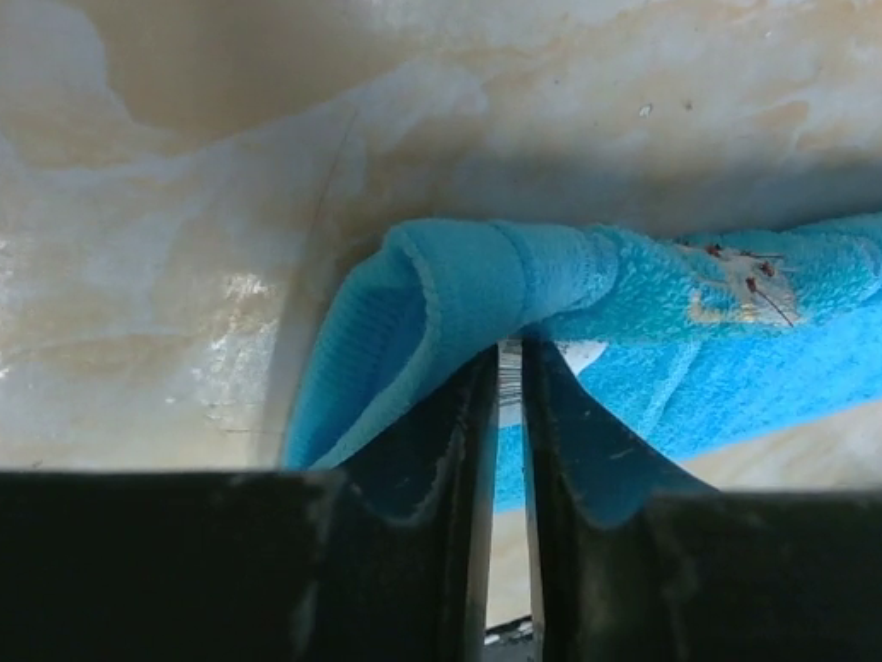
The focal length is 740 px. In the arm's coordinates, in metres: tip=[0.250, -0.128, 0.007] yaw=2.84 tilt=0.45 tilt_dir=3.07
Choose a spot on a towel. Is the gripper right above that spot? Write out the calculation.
Towel: at (761, 328)
Where the gripper would land: (497, 334)
Gap right in the image: about 0.054 m
Gap up in the image: about -0.004 m
Image right, in the arm's axes = (cos(yaw), sin(yaw)) = (cos(2.84), sin(2.84)) = (-0.955, 0.297)
Image up, in the arm's axes = (-sin(yaw), cos(yaw)) = (-0.297, -0.955)
Move = gap right * image right + gap up * image up = 0.054 * (-0.955, 0.297) + (-0.004) * (-0.297, -0.955) = (-0.050, 0.020) m
Goal = tip + move = (0.250, -0.128) + (-0.050, 0.020) = (0.200, -0.108) m
Length of the move = sqrt((-0.050)^2 + 0.020^2) = 0.054 m
Lined up (within 0.02 m)? 0.054 >= 0.02, so no
